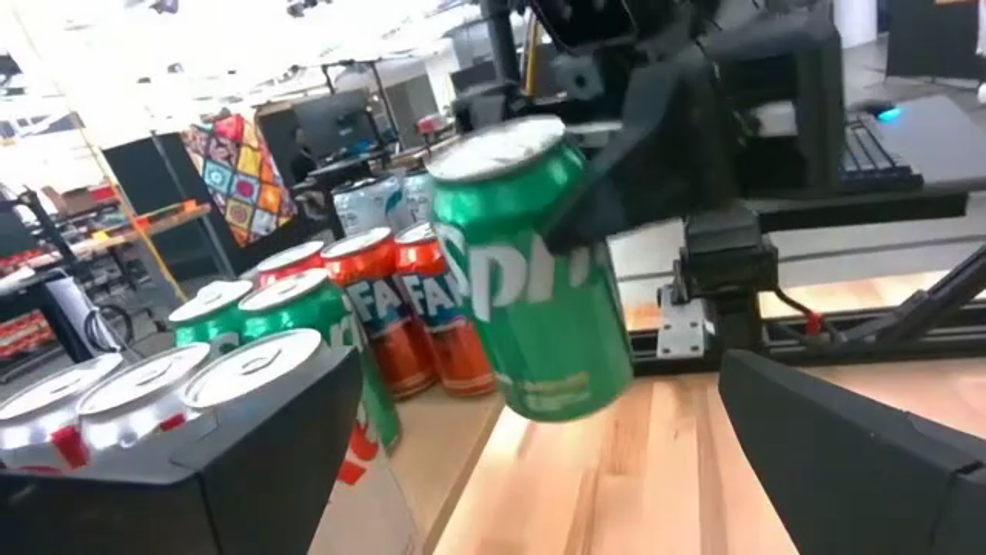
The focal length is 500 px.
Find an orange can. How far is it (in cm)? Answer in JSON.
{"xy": [429, 284], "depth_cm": 32.6}
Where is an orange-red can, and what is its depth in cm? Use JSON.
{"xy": [282, 262], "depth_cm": 37.7}
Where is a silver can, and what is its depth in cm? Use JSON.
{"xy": [131, 407], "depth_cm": 20.1}
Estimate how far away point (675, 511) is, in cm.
39.5
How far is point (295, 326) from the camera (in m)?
0.275
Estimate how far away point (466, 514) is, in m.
0.456
